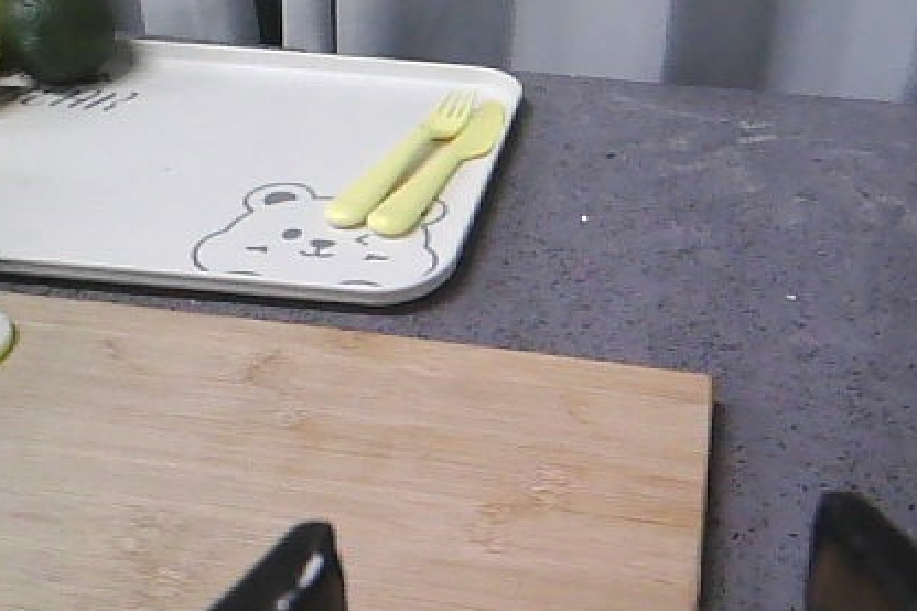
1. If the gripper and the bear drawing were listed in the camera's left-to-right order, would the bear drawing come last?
no
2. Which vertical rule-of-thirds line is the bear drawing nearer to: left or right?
left
